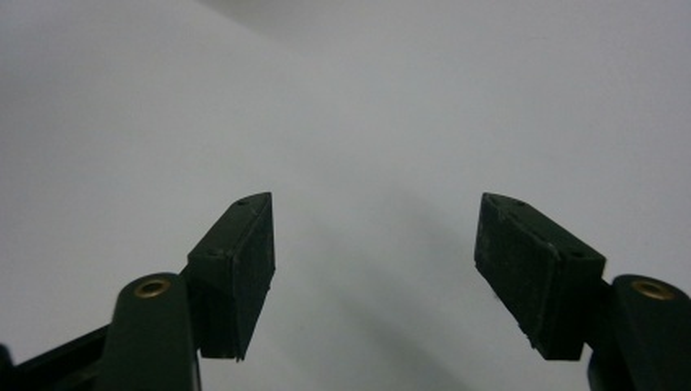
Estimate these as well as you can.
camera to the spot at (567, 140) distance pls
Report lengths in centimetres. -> about 19.4 centimetres
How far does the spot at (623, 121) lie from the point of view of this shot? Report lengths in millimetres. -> about 199 millimetres
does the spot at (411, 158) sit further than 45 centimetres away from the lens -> no
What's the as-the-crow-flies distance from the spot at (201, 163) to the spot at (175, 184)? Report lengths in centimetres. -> about 1.8 centimetres
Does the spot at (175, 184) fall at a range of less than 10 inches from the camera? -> yes
